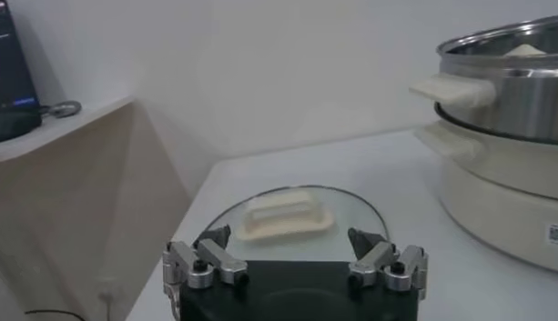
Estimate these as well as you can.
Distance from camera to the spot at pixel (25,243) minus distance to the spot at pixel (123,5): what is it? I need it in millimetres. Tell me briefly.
Roughly 318 millimetres.
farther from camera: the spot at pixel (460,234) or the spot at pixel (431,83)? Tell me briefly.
Farther: the spot at pixel (460,234)
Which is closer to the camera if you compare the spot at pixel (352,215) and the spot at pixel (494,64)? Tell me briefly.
The spot at pixel (494,64) is nearer.
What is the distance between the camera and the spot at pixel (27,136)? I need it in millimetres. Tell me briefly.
The spot at pixel (27,136) sits about 489 millimetres away.
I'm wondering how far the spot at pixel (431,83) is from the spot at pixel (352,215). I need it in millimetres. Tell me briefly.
It comes to 222 millimetres.
